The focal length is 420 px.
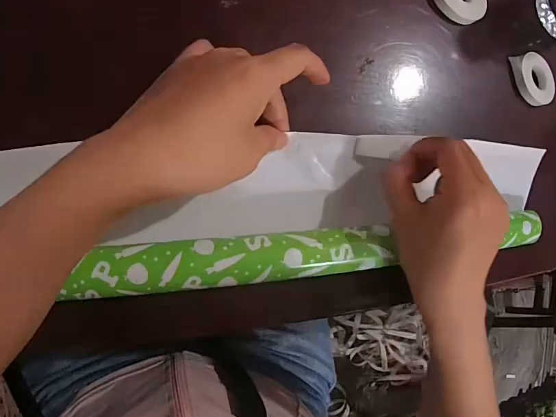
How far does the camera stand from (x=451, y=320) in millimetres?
255

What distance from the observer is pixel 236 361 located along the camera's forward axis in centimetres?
38.9

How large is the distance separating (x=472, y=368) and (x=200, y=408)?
22.4cm

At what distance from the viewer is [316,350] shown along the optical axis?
0.496 meters

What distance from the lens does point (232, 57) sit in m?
0.207

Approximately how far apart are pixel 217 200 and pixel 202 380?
0.179 meters

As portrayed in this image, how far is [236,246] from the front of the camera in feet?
0.833

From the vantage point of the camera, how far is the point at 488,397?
0.956 feet

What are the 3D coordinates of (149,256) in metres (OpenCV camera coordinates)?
(-0.075, 0.028, 0.239)

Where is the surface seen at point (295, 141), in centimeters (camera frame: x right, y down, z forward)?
(1.2, -4.5, 27.9)

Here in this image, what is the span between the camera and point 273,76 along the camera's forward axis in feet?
0.687

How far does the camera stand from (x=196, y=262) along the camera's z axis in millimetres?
243

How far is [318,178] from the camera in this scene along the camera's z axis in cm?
29.1

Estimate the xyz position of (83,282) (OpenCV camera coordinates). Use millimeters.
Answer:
(-114, 43, 226)
